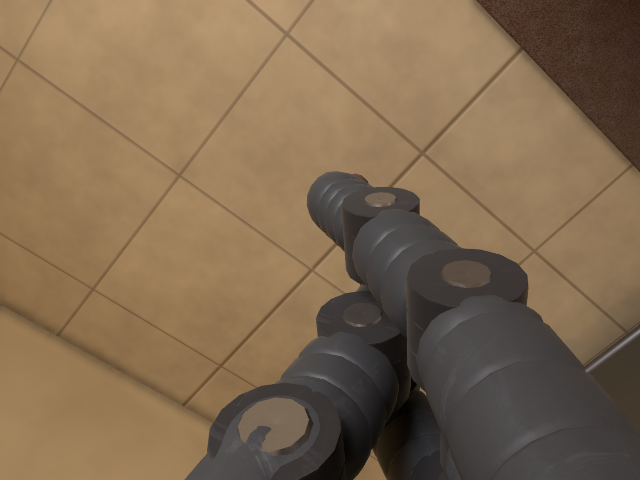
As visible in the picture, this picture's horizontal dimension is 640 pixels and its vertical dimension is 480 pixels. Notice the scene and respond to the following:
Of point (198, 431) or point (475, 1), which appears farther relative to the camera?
point (198, 431)

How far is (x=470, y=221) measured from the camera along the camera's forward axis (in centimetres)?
135.0

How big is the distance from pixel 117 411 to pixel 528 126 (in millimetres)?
1296

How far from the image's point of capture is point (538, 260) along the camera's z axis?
1407mm

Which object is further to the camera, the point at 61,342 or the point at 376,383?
the point at 61,342

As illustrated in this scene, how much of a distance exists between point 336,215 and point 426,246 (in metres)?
0.03

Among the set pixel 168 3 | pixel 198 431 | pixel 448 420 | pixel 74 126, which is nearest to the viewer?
pixel 448 420

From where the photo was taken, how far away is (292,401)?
3.36 inches

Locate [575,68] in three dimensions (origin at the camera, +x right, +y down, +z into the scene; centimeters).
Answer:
(57.2, -38.4, 117.1)

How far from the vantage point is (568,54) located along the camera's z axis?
1.16 meters

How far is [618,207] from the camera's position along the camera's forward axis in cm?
134.3

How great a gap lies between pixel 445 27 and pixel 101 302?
1.12 meters

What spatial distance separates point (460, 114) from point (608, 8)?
366 millimetres

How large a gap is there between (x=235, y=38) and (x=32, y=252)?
766mm

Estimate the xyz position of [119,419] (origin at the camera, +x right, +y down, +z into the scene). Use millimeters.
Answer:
(-543, 486, 1416)

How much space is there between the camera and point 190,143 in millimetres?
1240

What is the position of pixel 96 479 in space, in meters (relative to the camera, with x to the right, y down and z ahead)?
(-0.534, 0.572, 1.250)

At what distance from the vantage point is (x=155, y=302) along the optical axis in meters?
1.44

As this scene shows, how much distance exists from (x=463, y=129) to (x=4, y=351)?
1.27 m

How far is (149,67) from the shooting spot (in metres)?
1.16

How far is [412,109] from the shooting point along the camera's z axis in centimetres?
121.8

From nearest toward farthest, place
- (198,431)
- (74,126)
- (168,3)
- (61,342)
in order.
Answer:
1. (168,3)
2. (74,126)
3. (61,342)
4. (198,431)

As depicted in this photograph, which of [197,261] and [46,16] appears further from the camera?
[197,261]
